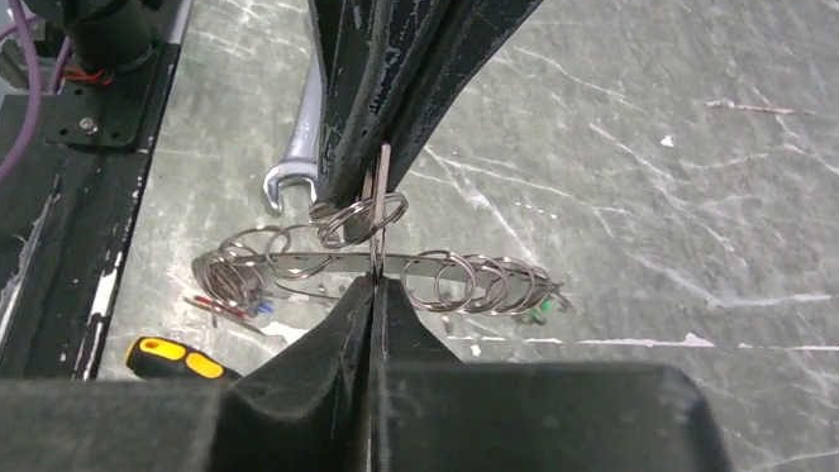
Prompt: Would the wrench at <294, 170> require a move to the left to line up with the stationary gripper? (Y/N)
Response: N

Prompt: Given that the wrench at <294, 170> won't move, must the screwdriver at <160, 358> go left or right to reach it?
Response: Right

Prompt: The screwdriver at <160, 358> stays where it is. Does the wrench at <294, 170> need to move up or down in the image to get there?
Response: Down

